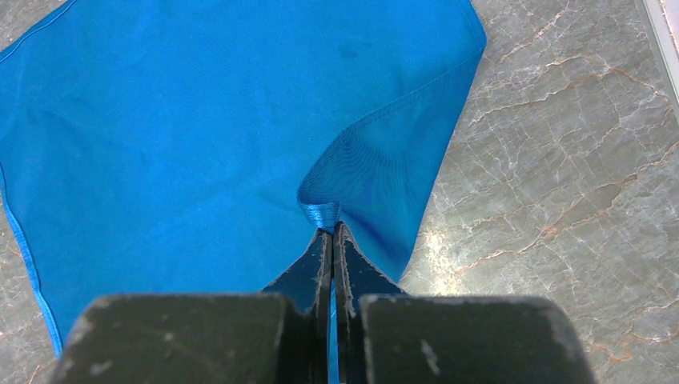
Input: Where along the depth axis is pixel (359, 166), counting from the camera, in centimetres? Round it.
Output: 27 centimetres
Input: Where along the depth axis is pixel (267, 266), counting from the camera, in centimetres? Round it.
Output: 30 centimetres
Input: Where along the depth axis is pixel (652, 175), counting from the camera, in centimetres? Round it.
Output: 24 centimetres
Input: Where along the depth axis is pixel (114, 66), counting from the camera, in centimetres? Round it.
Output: 33 centimetres
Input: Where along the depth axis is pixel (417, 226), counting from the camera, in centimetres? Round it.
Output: 28 centimetres
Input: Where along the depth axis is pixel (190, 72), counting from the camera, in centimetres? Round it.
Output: 31 centimetres
